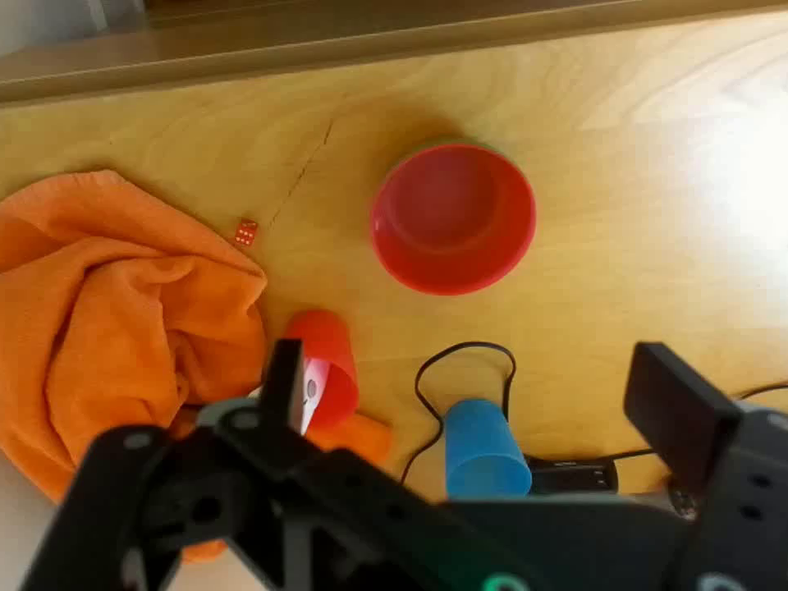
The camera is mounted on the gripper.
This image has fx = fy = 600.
Q1. The red bowl: how wide, in centimeters?
A1. 12.0 centimetres

Q2. Where along the depth axis is the red bowl, counting from the camera, in centimeters?
A2. 47.6 centimetres

